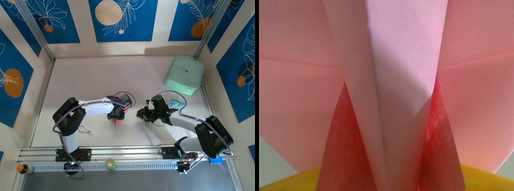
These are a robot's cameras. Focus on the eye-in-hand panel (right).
Query: Check whether the plane at [393, 55] sits less than 3cm away from the jaw tips. True or false?
Result: false
